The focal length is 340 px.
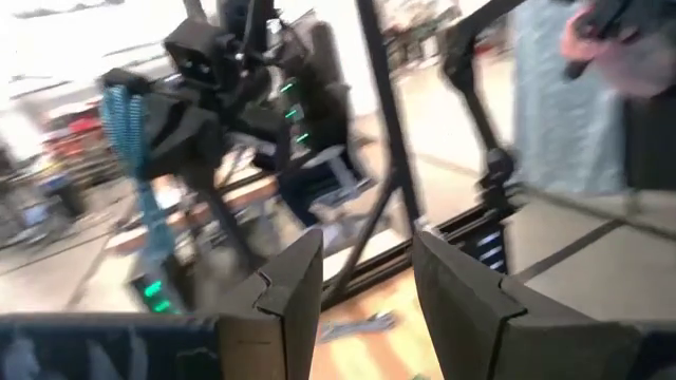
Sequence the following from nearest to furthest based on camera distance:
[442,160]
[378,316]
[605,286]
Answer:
[378,316], [605,286], [442,160]

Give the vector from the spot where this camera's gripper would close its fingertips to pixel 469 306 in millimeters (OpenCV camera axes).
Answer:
(17, 5, -39)

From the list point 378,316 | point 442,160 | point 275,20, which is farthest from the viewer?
point 442,160

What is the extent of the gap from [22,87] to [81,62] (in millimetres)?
794

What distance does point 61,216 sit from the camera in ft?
16.32

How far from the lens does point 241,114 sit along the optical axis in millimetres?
331

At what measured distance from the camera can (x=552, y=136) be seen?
2.35m

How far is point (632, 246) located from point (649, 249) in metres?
0.07

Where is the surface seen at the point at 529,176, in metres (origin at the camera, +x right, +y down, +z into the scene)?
(1.498, -0.128, 2.690)

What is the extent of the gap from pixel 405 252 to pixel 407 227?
9.0 centimetres

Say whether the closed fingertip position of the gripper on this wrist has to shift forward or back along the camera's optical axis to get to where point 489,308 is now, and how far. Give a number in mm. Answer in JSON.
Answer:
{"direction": "back", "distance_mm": 47}

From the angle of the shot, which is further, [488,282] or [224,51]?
[224,51]

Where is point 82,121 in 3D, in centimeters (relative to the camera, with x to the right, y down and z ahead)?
(-374.1, -103.3, 491.2)

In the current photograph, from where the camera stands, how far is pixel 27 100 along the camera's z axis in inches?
179.80

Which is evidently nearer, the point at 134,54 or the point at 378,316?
the point at 378,316

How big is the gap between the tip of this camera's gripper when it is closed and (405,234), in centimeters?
77.8

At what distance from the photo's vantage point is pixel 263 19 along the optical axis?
1.144 ft

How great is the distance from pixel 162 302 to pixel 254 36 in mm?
2114

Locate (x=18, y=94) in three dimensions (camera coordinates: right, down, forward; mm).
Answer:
(-4263, -1305, 4483)

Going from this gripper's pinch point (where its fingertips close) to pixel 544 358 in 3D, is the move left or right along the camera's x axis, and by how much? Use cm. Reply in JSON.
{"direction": "right", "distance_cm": 2.0}

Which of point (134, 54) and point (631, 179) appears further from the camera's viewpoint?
point (134, 54)

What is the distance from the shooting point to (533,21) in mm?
2128

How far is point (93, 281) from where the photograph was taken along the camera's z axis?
11.181 ft

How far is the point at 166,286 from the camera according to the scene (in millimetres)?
1943

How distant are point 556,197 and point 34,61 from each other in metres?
6.17

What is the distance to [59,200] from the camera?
16.211 feet

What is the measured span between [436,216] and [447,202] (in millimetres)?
244
